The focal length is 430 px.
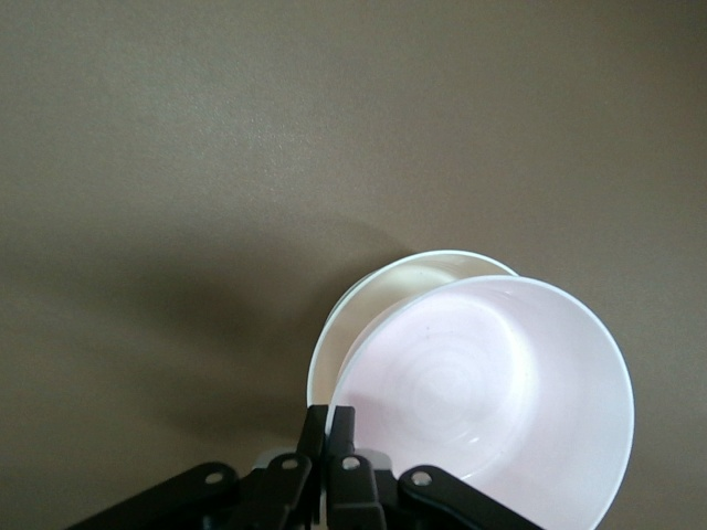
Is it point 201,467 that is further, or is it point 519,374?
point 519,374

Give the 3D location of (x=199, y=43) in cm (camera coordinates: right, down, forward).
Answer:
(-7.0, -10.0, 18.8)

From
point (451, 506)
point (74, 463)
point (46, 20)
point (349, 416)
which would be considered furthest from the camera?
point (74, 463)

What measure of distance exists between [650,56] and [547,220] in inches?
4.33

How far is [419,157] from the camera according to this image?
219 millimetres

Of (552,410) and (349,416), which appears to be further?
(552,410)

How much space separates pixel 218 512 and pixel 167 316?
0.117 metres

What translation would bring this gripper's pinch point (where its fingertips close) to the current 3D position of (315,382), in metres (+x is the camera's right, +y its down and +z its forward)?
(-0.010, -0.007, 0.043)

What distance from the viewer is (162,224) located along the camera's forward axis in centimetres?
19.6

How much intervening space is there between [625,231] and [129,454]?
11.73 inches

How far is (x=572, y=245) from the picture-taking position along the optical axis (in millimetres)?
247

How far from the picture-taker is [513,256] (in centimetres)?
23.9

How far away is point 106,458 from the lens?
20.5 centimetres

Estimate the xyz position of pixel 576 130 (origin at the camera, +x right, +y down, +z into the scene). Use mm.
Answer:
(122, -78, 237)

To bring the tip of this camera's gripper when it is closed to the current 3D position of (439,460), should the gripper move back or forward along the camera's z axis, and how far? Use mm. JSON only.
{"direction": "forward", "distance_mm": 38}

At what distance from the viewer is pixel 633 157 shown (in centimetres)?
24.8

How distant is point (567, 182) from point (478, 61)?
8.4 centimetres

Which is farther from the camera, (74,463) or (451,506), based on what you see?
(74,463)

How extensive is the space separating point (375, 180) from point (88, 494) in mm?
207

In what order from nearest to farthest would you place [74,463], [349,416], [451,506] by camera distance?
[451,506]
[349,416]
[74,463]

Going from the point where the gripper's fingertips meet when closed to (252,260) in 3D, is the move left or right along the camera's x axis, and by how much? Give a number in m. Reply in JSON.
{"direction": "left", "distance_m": 0.040}

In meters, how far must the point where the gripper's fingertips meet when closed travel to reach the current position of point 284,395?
0.062

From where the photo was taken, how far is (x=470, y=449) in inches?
8.02

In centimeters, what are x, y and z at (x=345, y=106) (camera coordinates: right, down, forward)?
(-0.6, -7.9, 20.6)

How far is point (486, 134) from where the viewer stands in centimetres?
22.5

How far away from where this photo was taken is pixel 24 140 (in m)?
0.179

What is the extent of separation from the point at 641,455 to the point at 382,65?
295 millimetres
